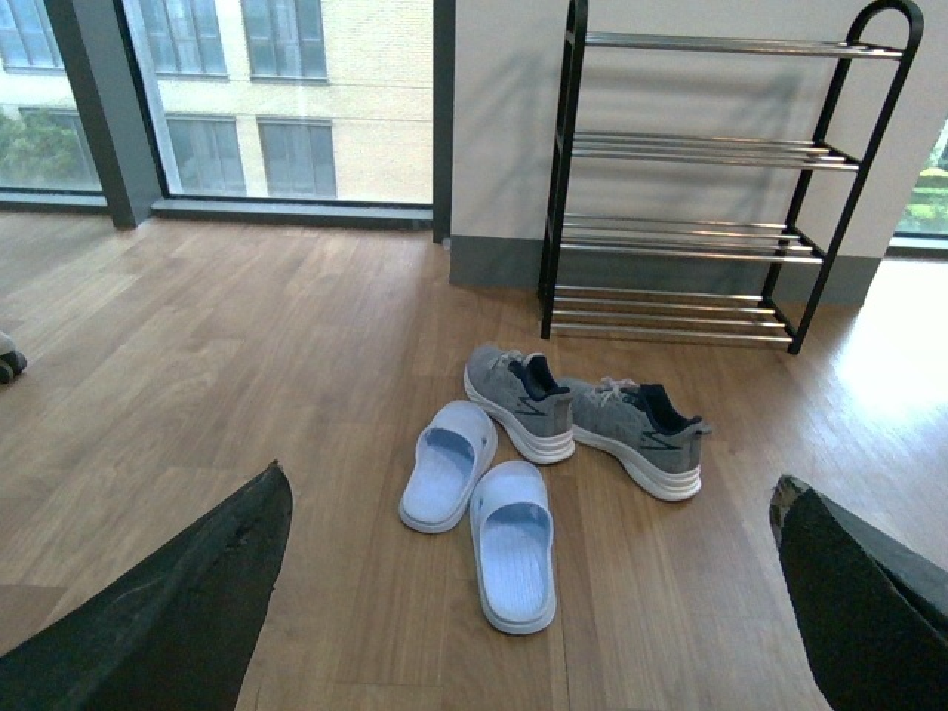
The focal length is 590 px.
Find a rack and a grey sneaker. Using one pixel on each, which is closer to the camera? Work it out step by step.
Rack: pixel (692, 240), depth ≈ 127.9 cm
Grey sneaker: pixel (511, 384), depth ≈ 89.0 cm
Depths: 89.0 < 127.9
Closer to the camera: grey sneaker
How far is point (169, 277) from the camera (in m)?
1.427
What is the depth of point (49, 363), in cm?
108.2
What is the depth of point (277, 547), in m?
0.094
